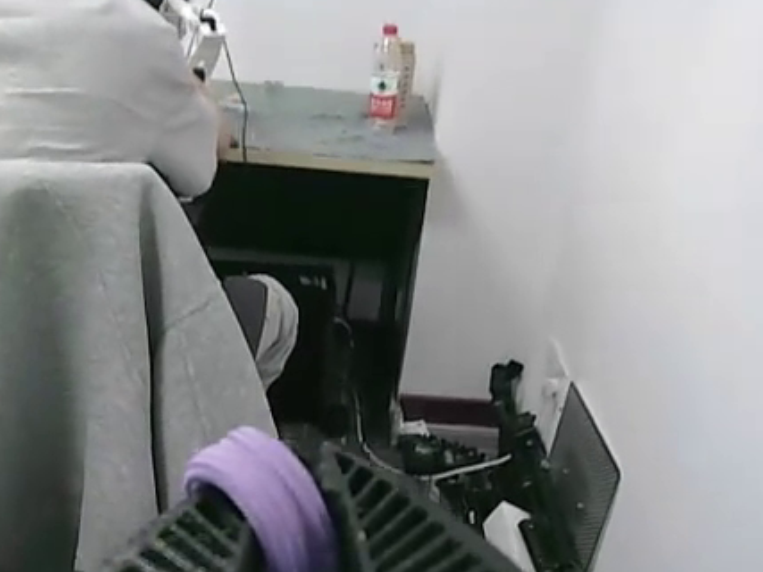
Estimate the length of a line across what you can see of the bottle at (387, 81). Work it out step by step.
Physical size ≈ 21.0 cm
Endpoints: (383, 127), (393, 26)
Size in the image = √((393 - 383)² + (127 - 26)²) = 101 px
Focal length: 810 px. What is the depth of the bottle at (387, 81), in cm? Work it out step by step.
Distance = focal length · physical size / size in the image = 810 · 21.0 / 101 = 168.4 cm
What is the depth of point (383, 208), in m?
1.87
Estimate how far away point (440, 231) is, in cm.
182.2
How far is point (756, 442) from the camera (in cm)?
87.3
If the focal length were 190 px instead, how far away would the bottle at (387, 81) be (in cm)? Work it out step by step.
Distance = focal length · physical size / size in the image = 190 · 21.0 / 101 = 39.5 cm
